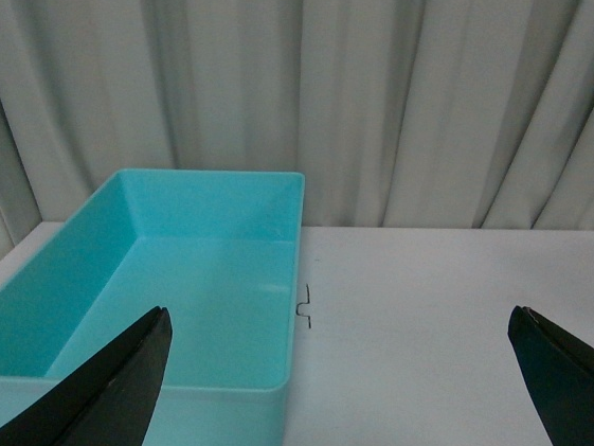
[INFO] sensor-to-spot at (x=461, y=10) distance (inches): 17.4
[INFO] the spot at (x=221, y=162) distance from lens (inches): 22.1
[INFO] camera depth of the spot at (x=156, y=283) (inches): 19.9
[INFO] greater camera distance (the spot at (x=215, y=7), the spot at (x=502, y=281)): spot at (x=502, y=281)
